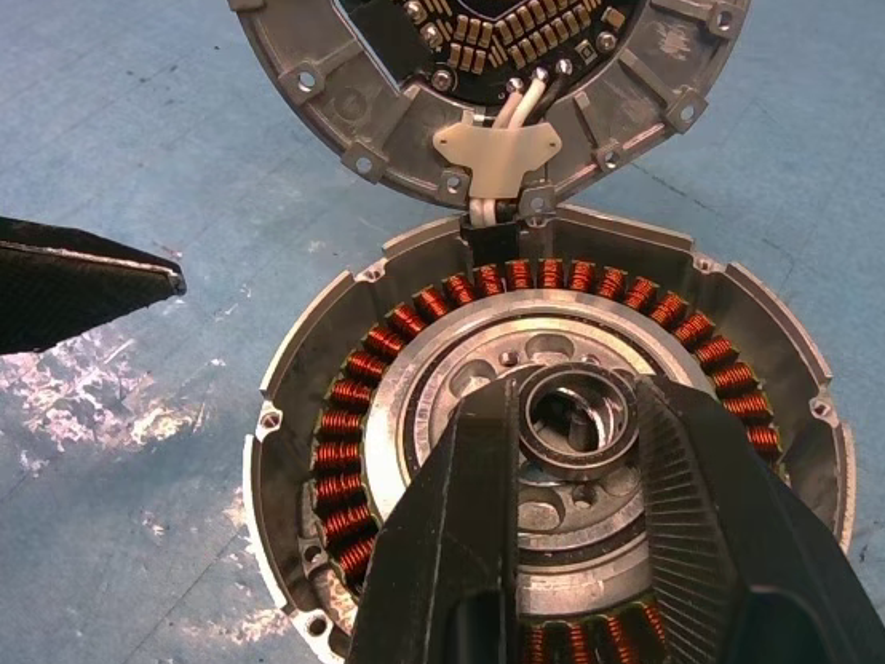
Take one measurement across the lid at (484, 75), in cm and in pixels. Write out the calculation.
Real size ≈ 8.3 cm
Edges: (270, 75), (716, 75)
Size in the image = 716 − 270 = 446 px
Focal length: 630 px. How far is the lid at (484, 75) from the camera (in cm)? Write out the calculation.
Depth = focal length × real size ÷ size in the image = 630 × 8.3 ÷ 446 = 11.7 cm
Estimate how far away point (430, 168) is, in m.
0.12
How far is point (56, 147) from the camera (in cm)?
19.9
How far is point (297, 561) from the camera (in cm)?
9.8
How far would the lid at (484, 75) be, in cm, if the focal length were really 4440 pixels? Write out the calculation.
Depth = focal length × real size ÷ size in the image = 4440 × 8.3 ÷ 446 = 82.6 cm
